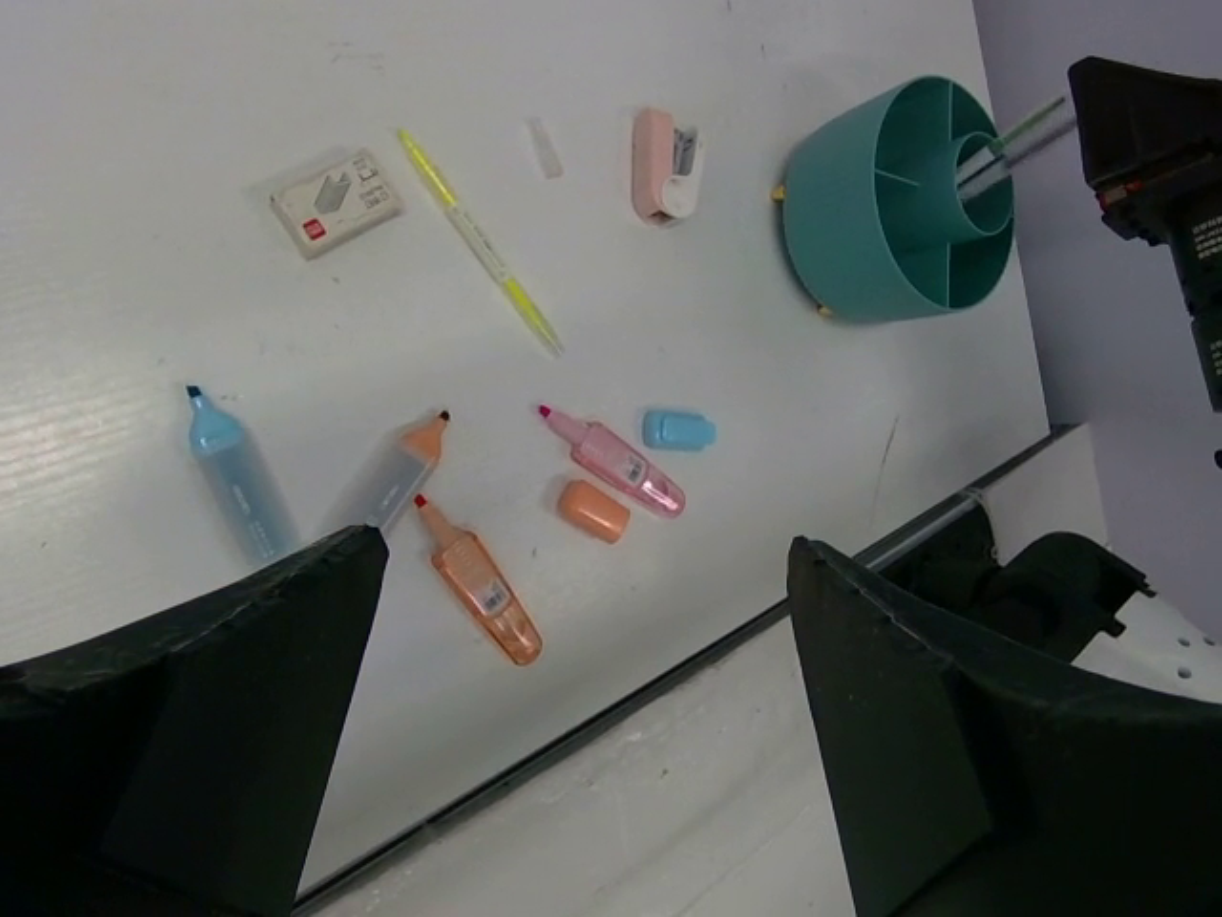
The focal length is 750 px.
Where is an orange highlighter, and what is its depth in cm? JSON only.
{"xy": [464, 562], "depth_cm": 39.6}
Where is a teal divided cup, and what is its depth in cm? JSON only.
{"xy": [867, 234], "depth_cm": 45.2}
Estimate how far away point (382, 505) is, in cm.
37.6
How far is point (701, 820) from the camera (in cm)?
49.5
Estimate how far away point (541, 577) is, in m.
0.433
